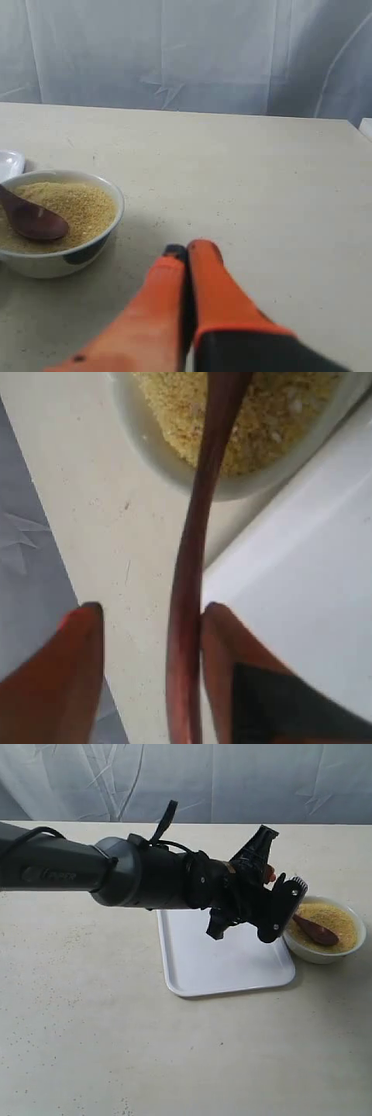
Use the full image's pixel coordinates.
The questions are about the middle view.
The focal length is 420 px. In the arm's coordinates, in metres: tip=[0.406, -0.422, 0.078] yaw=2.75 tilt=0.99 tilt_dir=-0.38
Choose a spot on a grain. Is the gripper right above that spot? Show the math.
Grain: at (170, 376)
Going straight down, the gripper lands at: (343, 558)
Error right in the picture ≈ -0.058 m
Error up in the picture ≈ 0.066 m
Picture right, in the arm's axes = (cos(yaw), sin(yaw)) = (cos(2.75), sin(2.75)) = (-0.924, 0.382)
Picture up, in the arm's axes = (-sin(yaw), cos(yaw)) = (-0.382, -0.924)
Move = error right × picture right + error up × picture up = -0.058 × (-0.924, 0.382) + 0.066 × (-0.382, -0.924) = (0.028, -0.083) m
Goal = tip + move = (0.406, -0.422) + (0.028, -0.083) = (0.434, -0.505) m
Distance to move = √(0.028² + (-0.083)²) = 0.088 m
Lined up (within 0.02 m)? 0.088 ≥ 0.02, so no
